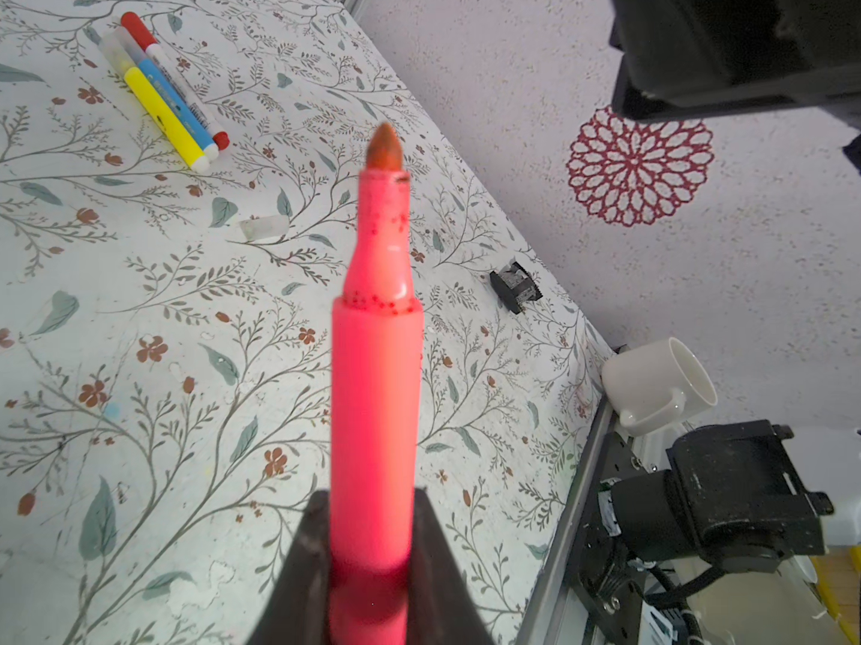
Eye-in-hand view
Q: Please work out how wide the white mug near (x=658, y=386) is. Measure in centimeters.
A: About 11.8 centimeters.
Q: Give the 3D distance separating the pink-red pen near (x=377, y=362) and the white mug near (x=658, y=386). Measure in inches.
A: About 20.4 inches.
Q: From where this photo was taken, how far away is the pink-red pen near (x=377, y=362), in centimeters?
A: About 6.3 centimeters.
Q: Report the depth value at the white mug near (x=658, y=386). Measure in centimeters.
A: About 45.6 centimeters.
